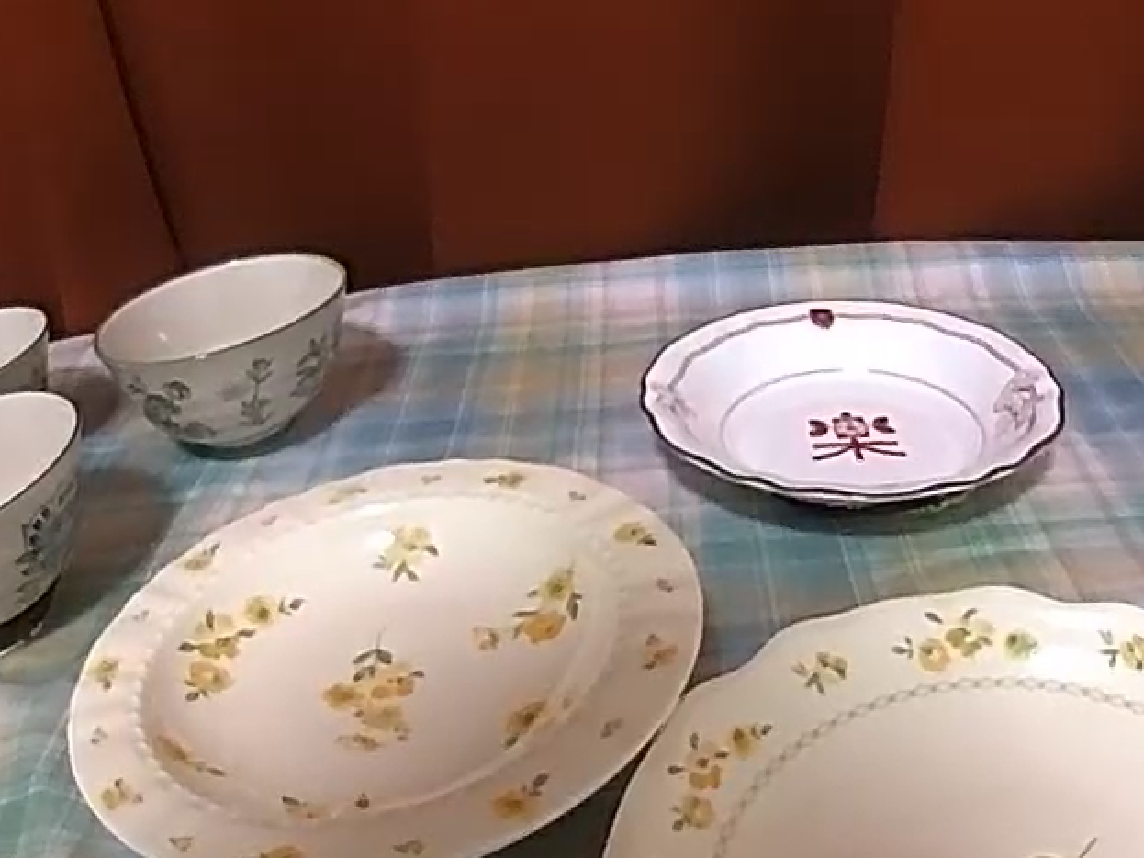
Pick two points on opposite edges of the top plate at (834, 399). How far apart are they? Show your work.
Actual size: about 17.2 cm
Opposite edges: (645, 403), (1062, 403)
Apparent size = 1062 - 645 = 417 px
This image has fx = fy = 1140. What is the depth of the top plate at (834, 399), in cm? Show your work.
Distance from the camera = focal length * actual size / apparent size = 1140 * 17.2 / 417 = 47.0 cm
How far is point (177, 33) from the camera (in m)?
0.54
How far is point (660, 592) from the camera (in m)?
0.34
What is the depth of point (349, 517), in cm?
40.5
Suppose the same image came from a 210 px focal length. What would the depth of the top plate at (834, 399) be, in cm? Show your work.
Distance from the camera = focal length * actual size / apparent size = 210 * 17.2 / 417 = 8.7 cm
